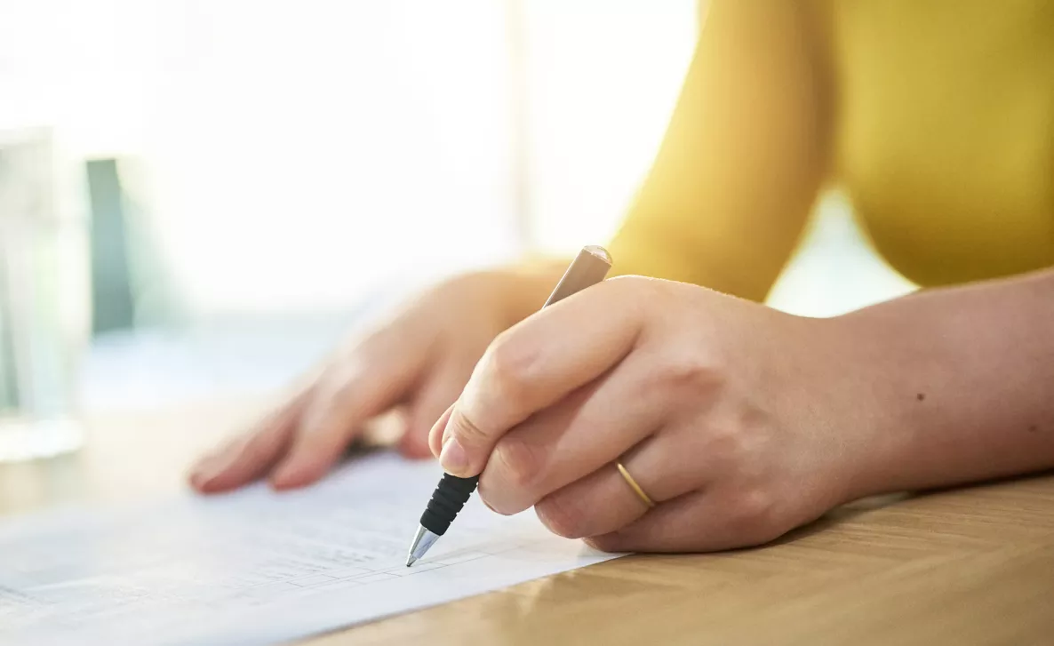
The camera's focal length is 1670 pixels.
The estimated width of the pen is 1.1 cm.
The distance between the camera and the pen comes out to 53.1 cm.
